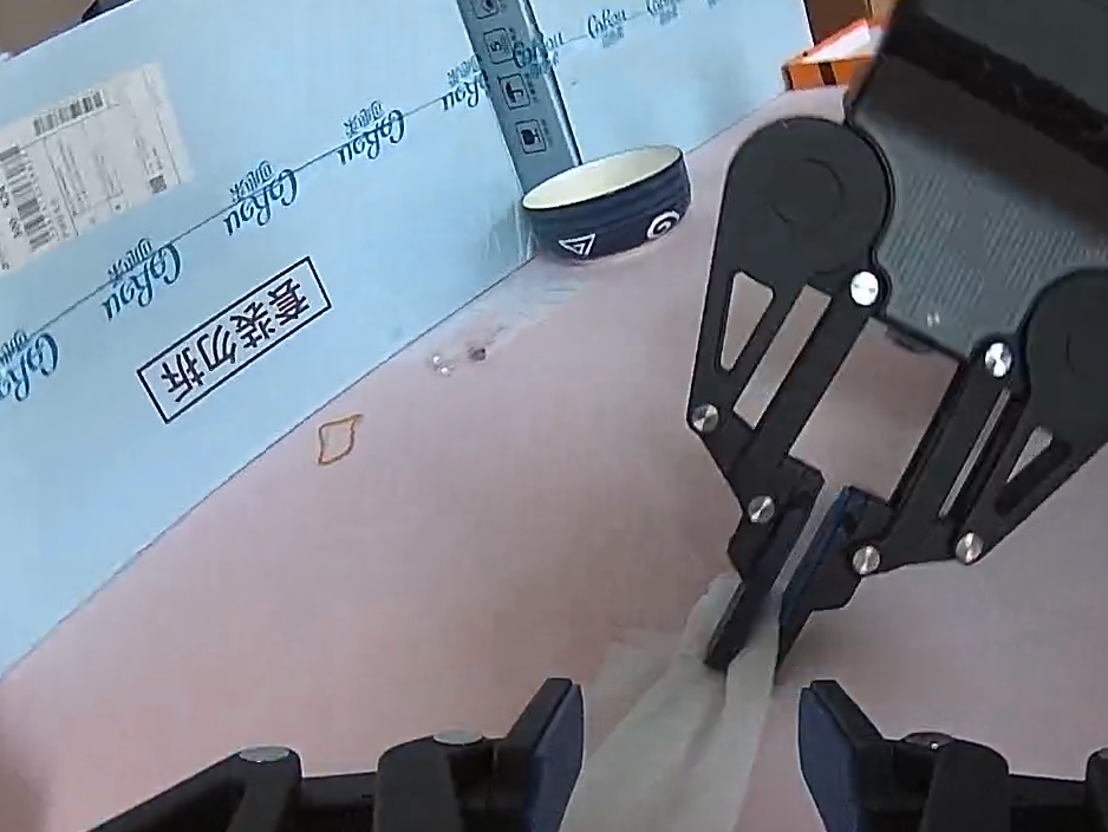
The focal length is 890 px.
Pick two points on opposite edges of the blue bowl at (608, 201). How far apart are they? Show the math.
Real size: about 10.8 cm
Edges: (532, 231), (689, 180)
Size in the image = sqrt((689 - 532)^2 + (231 - 180)^2) = 165 px
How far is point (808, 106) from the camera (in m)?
0.806
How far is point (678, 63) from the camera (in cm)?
73.9
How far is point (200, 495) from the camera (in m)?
0.461
